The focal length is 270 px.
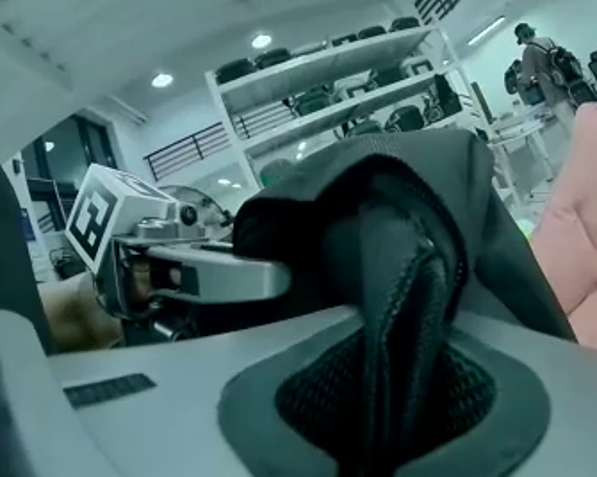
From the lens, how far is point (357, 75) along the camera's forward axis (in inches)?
88.12

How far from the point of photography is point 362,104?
1949mm

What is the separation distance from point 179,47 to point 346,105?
6.560 feet

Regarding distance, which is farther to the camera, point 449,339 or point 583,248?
point 583,248

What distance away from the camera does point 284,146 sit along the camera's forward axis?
2.245 m

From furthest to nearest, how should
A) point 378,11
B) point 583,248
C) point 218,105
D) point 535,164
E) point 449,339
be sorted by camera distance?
point 378,11 → point 535,164 → point 218,105 → point 583,248 → point 449,339

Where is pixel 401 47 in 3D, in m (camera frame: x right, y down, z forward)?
(0.890, -1.822, 2.008)

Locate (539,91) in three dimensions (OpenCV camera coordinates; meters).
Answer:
(2.559, -1.532, 1.834)

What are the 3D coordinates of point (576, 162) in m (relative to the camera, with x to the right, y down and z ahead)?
(0.716, -0.162, 0.439)

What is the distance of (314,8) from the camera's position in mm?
2356

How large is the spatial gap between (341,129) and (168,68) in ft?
6.922

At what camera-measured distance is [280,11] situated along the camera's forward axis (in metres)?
2.338

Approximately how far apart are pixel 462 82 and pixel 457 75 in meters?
0.085

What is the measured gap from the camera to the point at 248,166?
6.148 ft

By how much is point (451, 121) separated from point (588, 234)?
73.27 inches

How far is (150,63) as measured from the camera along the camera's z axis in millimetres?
2521

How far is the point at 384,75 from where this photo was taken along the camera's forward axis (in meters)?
1.975

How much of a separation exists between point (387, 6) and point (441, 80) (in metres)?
1.508

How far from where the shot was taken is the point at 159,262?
7.85 inches

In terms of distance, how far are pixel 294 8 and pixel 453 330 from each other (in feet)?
10.967

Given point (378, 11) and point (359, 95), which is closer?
point (359, 95)

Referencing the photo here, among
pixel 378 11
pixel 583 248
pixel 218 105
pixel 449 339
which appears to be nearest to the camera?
pixel 449 339

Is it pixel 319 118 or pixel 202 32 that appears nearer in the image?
pixel 319 118
